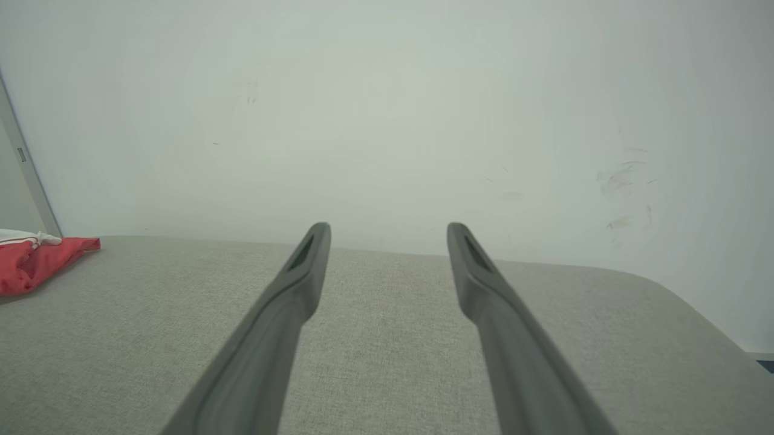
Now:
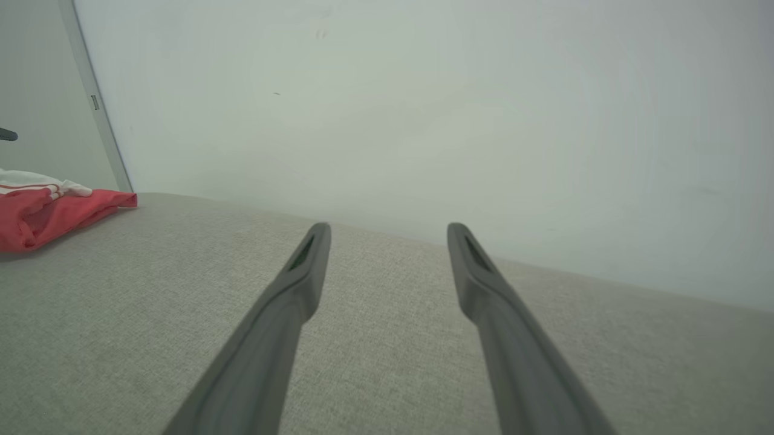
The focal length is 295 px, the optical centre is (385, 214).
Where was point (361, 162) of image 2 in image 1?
[292, 193]
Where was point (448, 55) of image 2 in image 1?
[347, 116]
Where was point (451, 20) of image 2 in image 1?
[347, 93]
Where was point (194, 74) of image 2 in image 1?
[133, 128]
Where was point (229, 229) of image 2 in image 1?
[193, 257]
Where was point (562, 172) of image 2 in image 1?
[432, 191]
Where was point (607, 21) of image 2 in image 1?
[443, 95]
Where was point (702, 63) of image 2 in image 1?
[500, 119]
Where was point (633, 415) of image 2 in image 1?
[442, 315]
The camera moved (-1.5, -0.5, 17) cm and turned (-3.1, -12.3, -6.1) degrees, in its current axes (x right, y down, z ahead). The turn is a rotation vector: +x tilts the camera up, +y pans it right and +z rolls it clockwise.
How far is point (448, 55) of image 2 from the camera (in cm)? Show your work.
In image 1: (347, 116)
Lens distortion: small
With the camera's turn undone = (347, 116) rotated by (3.1, 12.3, 6.1) degrees = (422, 98)
Shift in y = 98 - 55 = 43 px
Pixels from centre = 98 - 214 = -116 px
Depth = (focal length × move down - pixels from centre × move ahead) / shift = (295 × (-0.5) - (-116) × 17) / 43 = (-147.5 - (-1972)) / 43 = 1824.5 / 43 = 42.4 cm
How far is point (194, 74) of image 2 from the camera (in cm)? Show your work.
In image 1: (133, 128)
Lens distortion: too large to triangulate
Estimated depth ≈ 60.8 cm
